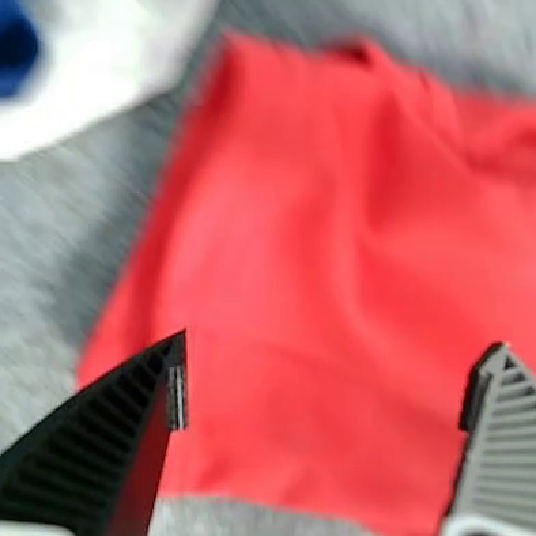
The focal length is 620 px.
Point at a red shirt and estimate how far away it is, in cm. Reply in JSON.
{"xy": [362, 221], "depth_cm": 17.8}
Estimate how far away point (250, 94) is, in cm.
16.5
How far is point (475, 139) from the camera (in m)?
0.169
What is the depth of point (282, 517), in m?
0.234
